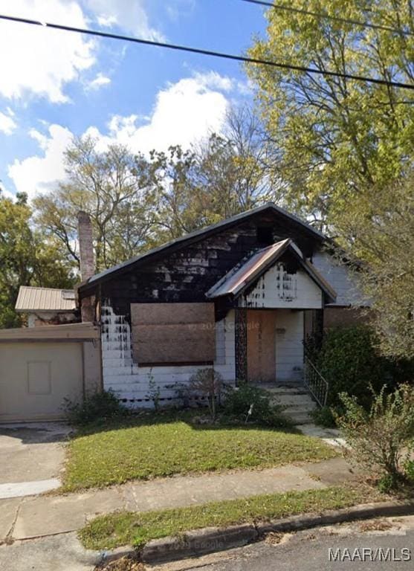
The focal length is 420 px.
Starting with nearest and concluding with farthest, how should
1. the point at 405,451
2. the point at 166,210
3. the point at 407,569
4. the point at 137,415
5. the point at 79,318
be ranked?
the point at 407,569 < the point at 405,451 < the point at 137,415 < the point at 79,318 < the point at 166,210

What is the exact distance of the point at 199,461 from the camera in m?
6.87

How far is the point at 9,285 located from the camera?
31.1 meters

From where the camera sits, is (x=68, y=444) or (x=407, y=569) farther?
(x=68, y=444)

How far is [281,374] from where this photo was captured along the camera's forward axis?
12.5m

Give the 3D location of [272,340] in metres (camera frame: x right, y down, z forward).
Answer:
(1.96, 1.64, 12.65)

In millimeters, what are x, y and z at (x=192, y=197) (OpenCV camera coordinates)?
(-910, -5673, 27219)

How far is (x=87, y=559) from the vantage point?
4.17 metres

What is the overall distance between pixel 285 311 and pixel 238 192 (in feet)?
46.2

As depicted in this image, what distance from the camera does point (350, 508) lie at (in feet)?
17.0

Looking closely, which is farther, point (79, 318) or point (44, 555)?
point (79, 318)

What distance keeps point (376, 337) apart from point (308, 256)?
3639mm

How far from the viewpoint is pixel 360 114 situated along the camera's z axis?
1483 cm

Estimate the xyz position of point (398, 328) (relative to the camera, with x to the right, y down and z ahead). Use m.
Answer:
(4.01, 0.91, 8.87)

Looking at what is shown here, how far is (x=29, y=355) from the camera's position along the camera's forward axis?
11.0 meters

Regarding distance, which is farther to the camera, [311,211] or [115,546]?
[311,211]

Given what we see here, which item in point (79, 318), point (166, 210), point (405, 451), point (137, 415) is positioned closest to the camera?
point (405, 451)

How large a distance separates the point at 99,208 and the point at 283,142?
1700cm

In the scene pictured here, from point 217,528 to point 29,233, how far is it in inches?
1172

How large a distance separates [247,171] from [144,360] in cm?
1442

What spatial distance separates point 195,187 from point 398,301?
67.7ft

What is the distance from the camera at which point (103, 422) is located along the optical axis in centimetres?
995

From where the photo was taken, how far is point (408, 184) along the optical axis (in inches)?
363
